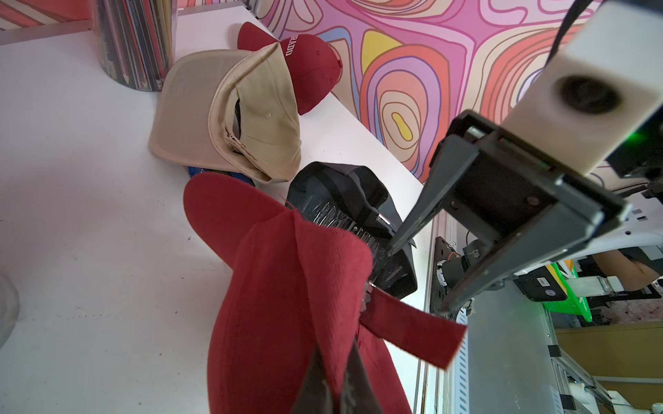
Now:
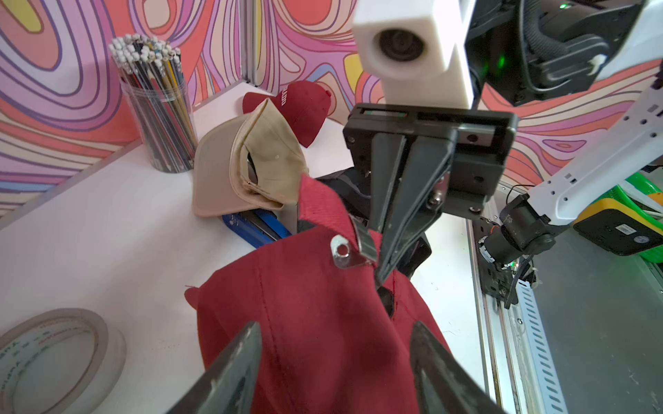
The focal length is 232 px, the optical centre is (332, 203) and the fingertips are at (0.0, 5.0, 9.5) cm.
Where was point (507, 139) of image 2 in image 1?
[609, 224]
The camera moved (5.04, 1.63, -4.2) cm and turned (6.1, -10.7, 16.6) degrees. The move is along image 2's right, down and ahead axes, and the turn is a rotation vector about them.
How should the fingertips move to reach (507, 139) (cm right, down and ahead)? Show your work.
Match in image 1: (609, 224)
Lens distortion: small
Corrected for the turn = (609, 224) rotated by (-6.1, 10.7, -16.6) degrees = (740, 146)
Parallax in x = 740 - 507 = 233 px
Pixels from centre = 740 - 332 = 408 px
Depth = (focal length * move right - pixels from centre * move ahead) / parallax = (232 * 5.04 - 408 * (-4.2)) / 233 = (1169.28 - (-1713.6)) / 233 = 2882.88 / 233 = 12.4 cm
Right of the camera ~ 9.3 cm
Down from the camera ~ -3.2 cm
From the fingertips = (right, down, depth) - fingertips = (9.3, -3.2, 12.4) - (0.0, 5.0, 9.5) = (9.3, -8.2, 2.9) cm
Between the fingers? no
